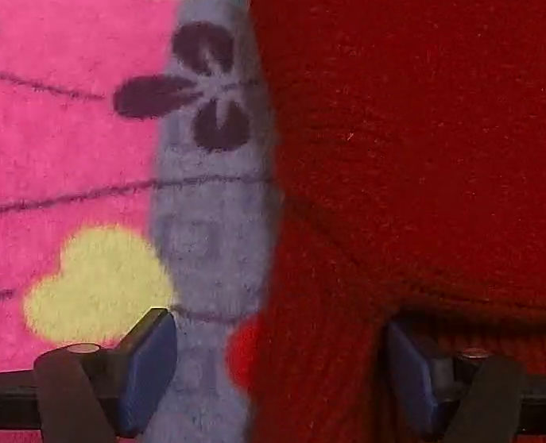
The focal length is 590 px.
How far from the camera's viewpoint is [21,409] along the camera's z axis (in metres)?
0.090

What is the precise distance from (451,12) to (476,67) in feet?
0.077

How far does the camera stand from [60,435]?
0.244ft

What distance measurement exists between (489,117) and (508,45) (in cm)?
3.4

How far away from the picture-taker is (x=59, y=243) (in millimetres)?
174

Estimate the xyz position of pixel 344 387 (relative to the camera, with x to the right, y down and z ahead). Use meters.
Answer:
(0.017, 0.041, 0.141)

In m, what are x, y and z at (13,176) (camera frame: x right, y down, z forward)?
(-0.086, -0.014, 0.183)

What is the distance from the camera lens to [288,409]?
140 mm

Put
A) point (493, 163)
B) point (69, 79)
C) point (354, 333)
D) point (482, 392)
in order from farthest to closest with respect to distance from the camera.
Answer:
point (69, 79)
point (493, 163)
point (354, 333)
point (482, 392)

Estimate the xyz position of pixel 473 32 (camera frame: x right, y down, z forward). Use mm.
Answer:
(68, -63, 185)

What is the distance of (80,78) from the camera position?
207mm

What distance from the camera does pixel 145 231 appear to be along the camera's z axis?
18.0 centimetres

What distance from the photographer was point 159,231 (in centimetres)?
18.2

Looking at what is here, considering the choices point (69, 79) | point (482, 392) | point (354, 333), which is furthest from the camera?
point (69, 79)

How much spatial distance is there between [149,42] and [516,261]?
156 millimetres

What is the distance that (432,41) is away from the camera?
0.592 ft

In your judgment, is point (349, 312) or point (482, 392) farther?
point (349, 312)

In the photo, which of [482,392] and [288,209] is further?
[288,209]

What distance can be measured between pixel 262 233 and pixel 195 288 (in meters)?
0.028

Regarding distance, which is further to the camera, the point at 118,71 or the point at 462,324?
the point at 118,71

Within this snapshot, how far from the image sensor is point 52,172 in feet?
0.609
